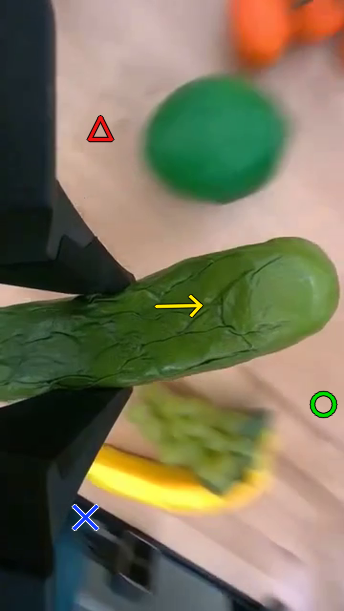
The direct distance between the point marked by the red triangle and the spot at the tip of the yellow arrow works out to 18.8 centimeters.
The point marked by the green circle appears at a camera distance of 29.1 centimeters.
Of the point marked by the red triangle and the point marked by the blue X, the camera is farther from the point marked by the blue X.
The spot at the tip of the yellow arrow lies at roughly 8.3 centimeters from the camera.
